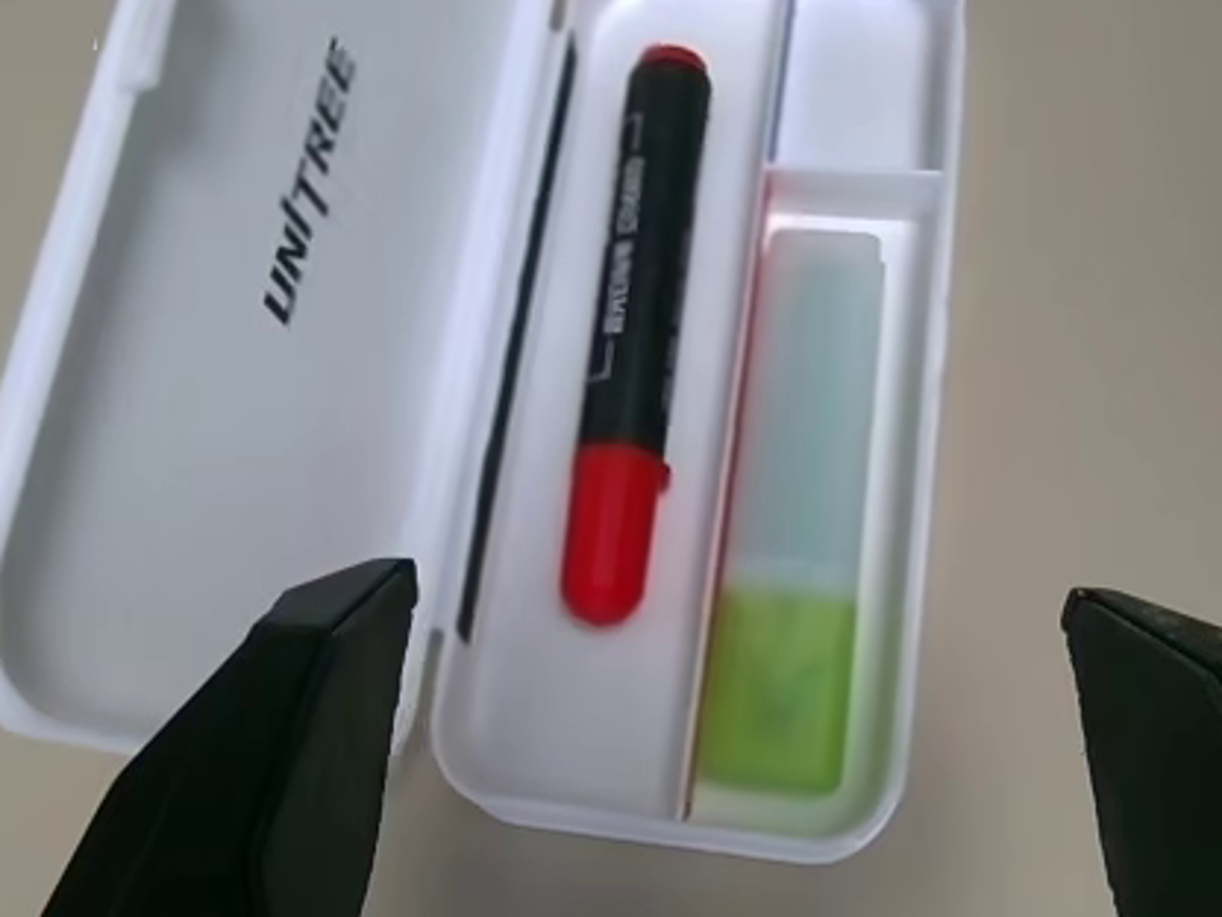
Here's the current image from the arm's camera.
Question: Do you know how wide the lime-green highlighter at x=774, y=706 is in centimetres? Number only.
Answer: 2.5

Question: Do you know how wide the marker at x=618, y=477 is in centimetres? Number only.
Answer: 1.6

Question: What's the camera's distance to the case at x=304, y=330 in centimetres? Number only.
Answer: 19.9

